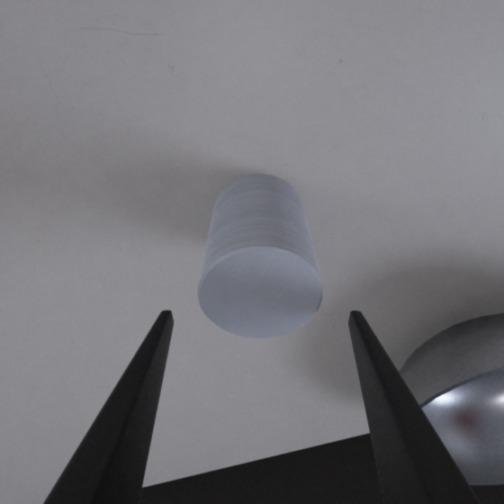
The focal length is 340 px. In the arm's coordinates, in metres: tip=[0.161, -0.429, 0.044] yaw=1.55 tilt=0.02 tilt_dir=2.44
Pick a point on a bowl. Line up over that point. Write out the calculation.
Bowl: at (469, 404)
Spot straight below the gripper: (260, 308)
Gap right in the picture ~ 0.150 m
Gap up in the picture ~ -0.145 m
Picture right, in the arm's axes = (cos(yaw), sin(yaw)) = (cos(1.55), sin(1.55)) = (0.021, 1.000)
Picture up, in the arm's axes = (-sin(yaw), cos(yaw)) = (-1.000, 0.021)
Move = gap right * picture right + gap up * picture up = 0.150 * (0.021, 1.000) + (-0.145) * (-1.000, 0.021) = (0.148, 0.147) m
Goal = tip + move = (0.161, -0.429) + (0.148, 0.147) = (0.309, -0.282) m
Distance to move = sqrt(0.148**2 + 0.147**2) = 0.209 m
Already lined up (within 0.02 m)? 0.209 >= 0.02, so no
